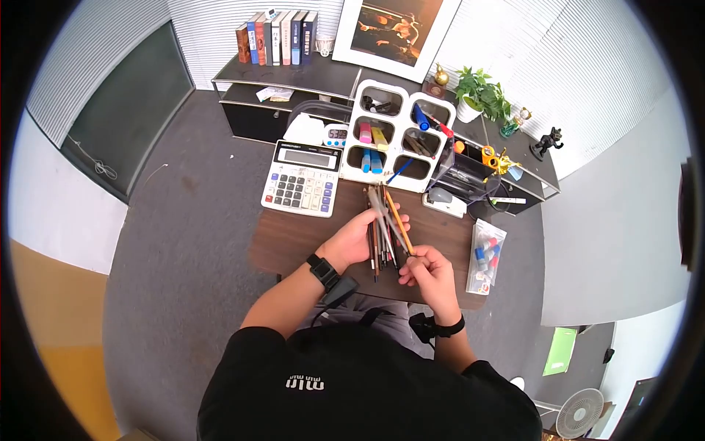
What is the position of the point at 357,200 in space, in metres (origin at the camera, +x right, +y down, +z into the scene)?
(0.013, -0.030, 0.526)

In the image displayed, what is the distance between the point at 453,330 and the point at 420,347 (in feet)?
0.905

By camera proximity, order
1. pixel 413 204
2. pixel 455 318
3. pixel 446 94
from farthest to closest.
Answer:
1. pixel 446 94
2. pixel 413 204
3. pixel 455 318

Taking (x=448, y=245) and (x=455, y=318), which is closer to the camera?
(x=455, y=318)

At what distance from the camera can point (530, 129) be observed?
1125 mm

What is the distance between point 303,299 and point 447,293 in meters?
0.256

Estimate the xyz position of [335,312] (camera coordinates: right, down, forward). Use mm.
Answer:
(-45, 274, 587)

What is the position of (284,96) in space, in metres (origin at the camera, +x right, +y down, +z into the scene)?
(-0.355, -0.619, 1.049)

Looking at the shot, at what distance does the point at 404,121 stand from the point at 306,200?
0.267 m

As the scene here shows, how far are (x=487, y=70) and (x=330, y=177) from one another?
1154 millimetres

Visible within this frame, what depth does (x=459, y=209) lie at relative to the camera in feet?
1.779

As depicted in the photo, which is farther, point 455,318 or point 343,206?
point 343,206

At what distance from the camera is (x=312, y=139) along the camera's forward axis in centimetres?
53.9

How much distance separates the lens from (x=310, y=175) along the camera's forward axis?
49.8 centimetres

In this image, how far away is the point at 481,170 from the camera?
49.6 centimetres

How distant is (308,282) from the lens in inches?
15.11

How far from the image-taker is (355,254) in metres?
0.434

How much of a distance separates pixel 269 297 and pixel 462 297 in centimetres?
45.0

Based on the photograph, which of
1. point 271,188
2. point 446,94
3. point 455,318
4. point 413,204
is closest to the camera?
point 455,318

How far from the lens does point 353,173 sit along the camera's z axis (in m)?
0.507

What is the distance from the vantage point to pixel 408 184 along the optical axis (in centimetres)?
53.4

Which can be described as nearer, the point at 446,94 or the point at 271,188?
the point at 271,188

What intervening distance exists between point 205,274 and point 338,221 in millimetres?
946
